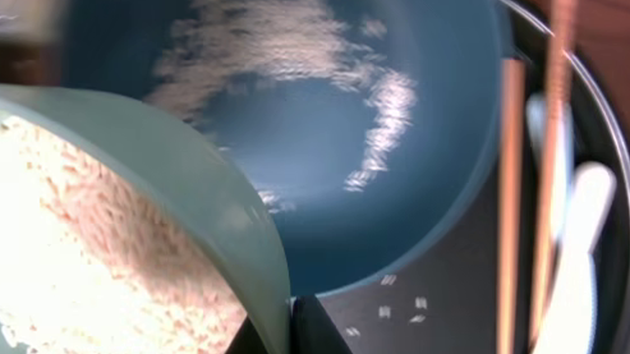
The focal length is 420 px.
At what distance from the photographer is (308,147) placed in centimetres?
23.6

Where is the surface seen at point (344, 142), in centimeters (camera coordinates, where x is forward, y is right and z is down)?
(23.9, 1.6, -2.0)

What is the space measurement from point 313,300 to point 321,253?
14.3 cm

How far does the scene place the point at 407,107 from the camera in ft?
0.776

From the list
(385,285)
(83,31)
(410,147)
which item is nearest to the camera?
(83,31)

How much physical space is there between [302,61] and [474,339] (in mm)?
205

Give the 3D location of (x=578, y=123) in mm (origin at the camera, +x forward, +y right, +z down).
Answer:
(256, 156, -32)

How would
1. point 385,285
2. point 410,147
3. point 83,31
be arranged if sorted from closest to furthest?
point 83,31
point 410,147
point 385,285

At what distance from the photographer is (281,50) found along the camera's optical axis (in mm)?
218

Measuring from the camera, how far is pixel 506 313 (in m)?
0.271

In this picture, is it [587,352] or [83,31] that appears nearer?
[83,31]

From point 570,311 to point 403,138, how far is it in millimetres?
156

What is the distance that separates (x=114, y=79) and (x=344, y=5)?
124 millimetres

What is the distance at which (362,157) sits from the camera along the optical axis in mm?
243

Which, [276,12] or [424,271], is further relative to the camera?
[424,271]

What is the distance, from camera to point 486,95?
0.204 m

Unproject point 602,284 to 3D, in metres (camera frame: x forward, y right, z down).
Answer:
(0.272, 0.179, 0.067)

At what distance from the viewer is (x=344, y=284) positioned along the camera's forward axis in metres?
0.212

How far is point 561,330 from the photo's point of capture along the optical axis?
0.894 feet

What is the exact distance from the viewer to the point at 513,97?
250 millimetres

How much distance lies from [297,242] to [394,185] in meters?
0.064

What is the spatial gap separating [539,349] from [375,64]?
0.683 ft

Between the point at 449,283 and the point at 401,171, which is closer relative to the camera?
the point at 401,171
